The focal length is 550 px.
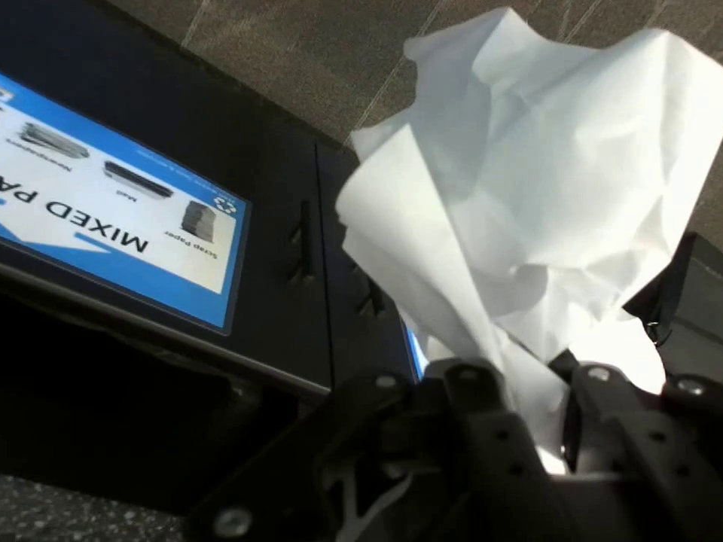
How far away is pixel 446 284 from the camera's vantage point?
12.7cm

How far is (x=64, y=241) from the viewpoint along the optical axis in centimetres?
40.1

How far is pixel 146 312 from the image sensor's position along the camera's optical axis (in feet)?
1.297

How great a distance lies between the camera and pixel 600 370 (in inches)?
4.78

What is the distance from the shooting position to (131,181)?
0.505 metres

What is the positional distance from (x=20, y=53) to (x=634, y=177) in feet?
2.038

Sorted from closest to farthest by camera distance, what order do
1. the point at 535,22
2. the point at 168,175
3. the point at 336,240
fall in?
the point at 168,175
the point at 336,240
the point at 535,22

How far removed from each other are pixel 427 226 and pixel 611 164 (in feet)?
0.145

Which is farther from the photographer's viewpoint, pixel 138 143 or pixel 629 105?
pixel 138 143

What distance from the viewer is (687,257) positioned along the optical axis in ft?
3.831

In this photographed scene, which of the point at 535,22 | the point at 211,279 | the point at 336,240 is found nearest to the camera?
the point at 211,279

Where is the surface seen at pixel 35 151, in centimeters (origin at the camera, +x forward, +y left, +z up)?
(45.8, 25.4, 9.4)

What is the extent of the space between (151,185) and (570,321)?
1.532 ft

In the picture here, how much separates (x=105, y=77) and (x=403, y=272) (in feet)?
2.048

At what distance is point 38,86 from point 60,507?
1.403ft

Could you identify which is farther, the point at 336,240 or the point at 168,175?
the point at 336,240

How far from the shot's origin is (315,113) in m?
0.987

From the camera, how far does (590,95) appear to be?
0.122 meters

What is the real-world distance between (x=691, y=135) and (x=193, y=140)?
23.46 inches

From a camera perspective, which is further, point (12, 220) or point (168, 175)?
point (168, 175)

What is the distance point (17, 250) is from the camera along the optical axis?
0.372 m

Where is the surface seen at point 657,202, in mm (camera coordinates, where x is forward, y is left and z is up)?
(123, -69, 16)

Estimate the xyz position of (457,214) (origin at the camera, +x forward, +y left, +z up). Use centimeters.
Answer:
(12.8, -2.3, 1.3)
